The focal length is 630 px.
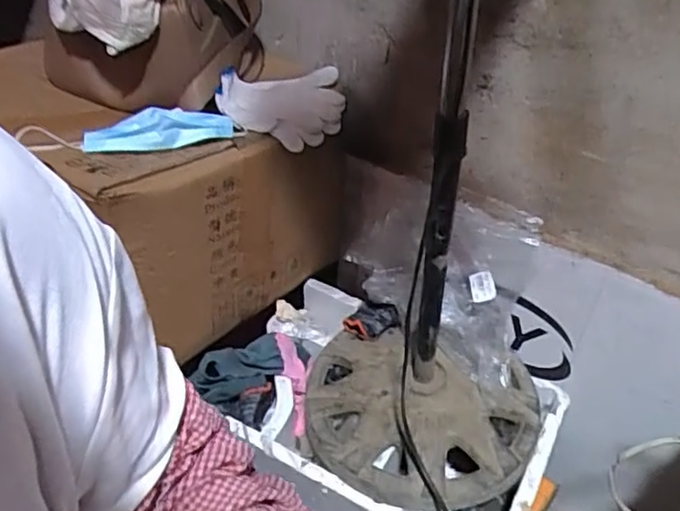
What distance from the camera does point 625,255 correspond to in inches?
28.32

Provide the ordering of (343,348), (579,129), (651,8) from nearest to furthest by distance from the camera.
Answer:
(651,8) < (579,129) < (343,348)

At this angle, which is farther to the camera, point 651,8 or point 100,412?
point 651,8

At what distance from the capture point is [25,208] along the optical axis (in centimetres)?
21.8

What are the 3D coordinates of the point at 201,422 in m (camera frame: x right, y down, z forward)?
(-0.077, 0.093, 0.347)

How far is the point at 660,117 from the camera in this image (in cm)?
62.1

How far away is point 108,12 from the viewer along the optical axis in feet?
2.281

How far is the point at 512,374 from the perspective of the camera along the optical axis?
79.0cm

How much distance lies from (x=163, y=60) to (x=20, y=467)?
635 millimetres

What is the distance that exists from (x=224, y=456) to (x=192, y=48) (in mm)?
572

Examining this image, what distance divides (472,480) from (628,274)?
0.294 m

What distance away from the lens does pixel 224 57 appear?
2.772ft

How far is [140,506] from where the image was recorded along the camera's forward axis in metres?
0.312

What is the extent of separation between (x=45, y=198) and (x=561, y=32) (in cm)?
56.6

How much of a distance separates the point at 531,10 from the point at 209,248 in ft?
1.449

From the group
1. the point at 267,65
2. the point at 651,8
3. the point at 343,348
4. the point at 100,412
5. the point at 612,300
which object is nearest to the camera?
the point at 100,412

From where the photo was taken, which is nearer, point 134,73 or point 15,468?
point 15,468

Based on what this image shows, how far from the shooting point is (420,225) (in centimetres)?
84.8

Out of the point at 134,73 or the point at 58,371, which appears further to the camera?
the point at 134,73

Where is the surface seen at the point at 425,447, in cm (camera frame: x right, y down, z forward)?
(9.6, 21.4, 69.7)

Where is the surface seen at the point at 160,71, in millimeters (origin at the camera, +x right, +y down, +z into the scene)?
(-224, -230, 783)

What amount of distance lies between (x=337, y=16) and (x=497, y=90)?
9.38 inches

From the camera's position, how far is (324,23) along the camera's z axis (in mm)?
830
